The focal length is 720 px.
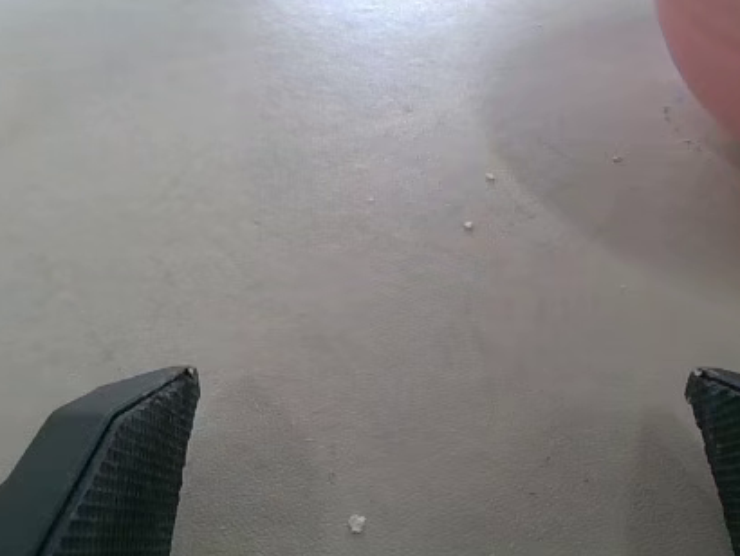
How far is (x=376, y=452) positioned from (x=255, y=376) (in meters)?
0.025

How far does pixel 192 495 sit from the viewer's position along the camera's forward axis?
0.331 feet

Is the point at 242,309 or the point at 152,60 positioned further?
the point at 152,60

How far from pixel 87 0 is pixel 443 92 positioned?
0.415 ft

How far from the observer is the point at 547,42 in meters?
0.204

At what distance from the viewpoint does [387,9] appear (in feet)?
0.735

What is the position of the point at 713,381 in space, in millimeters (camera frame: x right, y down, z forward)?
(45, 14, 92)

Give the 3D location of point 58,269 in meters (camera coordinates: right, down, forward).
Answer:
(-0.060, -0.001, 0.139)

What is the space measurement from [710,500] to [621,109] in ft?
0.355

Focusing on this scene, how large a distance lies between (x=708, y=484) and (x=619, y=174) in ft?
0.256

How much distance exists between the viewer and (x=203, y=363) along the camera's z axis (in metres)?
0.120

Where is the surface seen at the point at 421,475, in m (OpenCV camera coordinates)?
(0.008, 0.029, 0.103)

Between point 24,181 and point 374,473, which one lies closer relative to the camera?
point 374,473

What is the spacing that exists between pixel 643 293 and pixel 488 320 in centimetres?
2.9

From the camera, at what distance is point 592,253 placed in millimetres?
138

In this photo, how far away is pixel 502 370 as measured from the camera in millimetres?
116

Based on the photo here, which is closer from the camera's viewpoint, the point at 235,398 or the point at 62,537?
the point at 62,537

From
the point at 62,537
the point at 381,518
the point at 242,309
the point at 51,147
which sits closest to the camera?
the point at 62,537

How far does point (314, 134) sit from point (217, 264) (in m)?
0.049

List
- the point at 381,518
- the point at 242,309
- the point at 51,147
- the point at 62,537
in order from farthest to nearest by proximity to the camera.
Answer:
the point at 51,147
the point at 242,309
the point at 381,518
the point at 62,537

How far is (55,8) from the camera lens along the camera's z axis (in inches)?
9.14

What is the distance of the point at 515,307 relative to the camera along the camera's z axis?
0.127 metres

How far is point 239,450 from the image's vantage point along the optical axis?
0.106 metres
